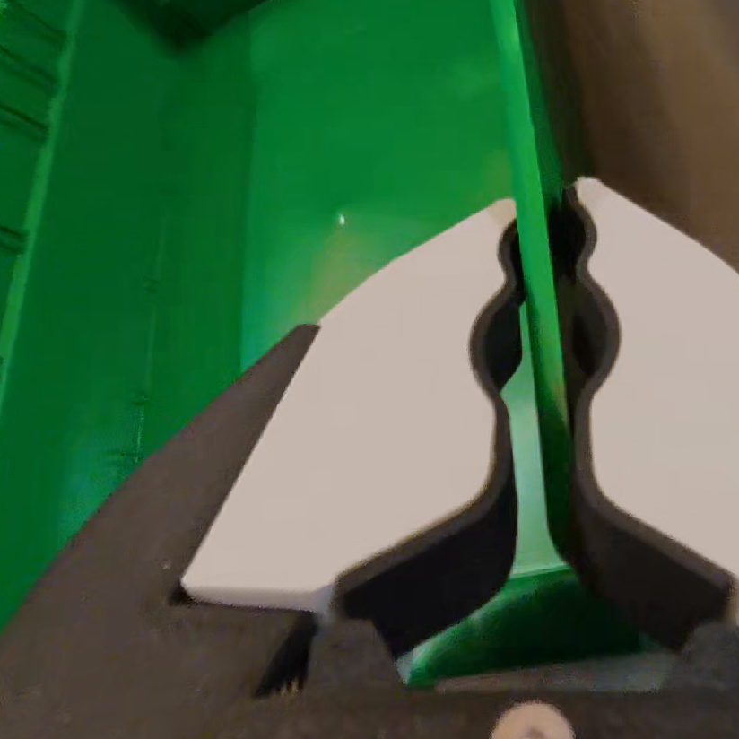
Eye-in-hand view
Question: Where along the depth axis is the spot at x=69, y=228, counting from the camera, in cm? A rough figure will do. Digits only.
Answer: 29

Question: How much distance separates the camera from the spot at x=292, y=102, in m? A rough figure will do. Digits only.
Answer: 0.30

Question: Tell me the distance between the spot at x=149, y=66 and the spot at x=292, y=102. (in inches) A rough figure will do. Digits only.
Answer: 3

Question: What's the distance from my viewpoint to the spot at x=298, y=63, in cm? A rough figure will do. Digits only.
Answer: 30

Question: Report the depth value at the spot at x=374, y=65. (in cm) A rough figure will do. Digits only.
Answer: 28

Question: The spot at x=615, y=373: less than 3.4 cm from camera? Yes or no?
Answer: no

